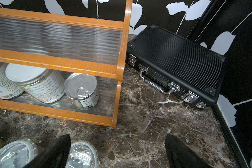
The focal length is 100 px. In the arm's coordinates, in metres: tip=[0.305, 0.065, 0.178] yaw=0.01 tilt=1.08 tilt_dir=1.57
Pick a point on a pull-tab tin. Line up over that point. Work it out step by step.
Pull-tab tin: pixel (82, 91)
Going straight down, the gripper lands at: (115, 149)
Gap right in the picture ≈ -0.077 m
Gap up in the picture ≈ 0.098 m
Picture right, in the arm's axes = (cos(yaw), sin(yaw)) = (cos(0.01), sin(0.01)) = (1.000, 0.010)
Picture up, in the arm's axes = (-sin(yaw), cos(yaw)) = (-0.010, 1.000)
Move = gap right * picture right + gap up * picture up = -0.077 * (1.000, 0.010) + 0.098 * (-0.010, 1.000) = (-0.078, 0.097) m
Goal = tip + move = (0.305, 0.065) + (-0.078, 0.097) = (0.227, 0.162) m
Length of the move = sqrt((-0.078)^2 + 0.097^2) = 0.124 m
Lined up already (within 0.02 m)? 0.124 >= 0.02, so no
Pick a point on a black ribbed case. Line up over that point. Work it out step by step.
Black ribbed case: pixel (174, 65)
Going straight down, the gripper lands at: (115, 149)
Gap right in the picture ≈ 0.176 m
Gap up in the picture ≈ 0.199 m
Picture right, in the arm's axes = (cos(yaw), sin(yaw)) = (cos(0.01), sin(0.01)) = (1.000, 0.010)
Picture up, in the arm's axes = (-sin(yaw), cos(yaw)) = (-0.010, 1.000)
Move = gap right * picture right + gap up * picture up = 0.176 * (1.000, 0.010) + 0.199 * (-0.010, 1.000) = (0.174, 0.201) m
Goal = tip + move = (0.305, 0.065) + (0.174, 0.201) = (0.479, 0.266) m
Length of the move = sqrt(0.174^2 + 0.201^2) = 0.266 m
Lined up already (within 0.02 m)? 0.266 >= 0.02, so no
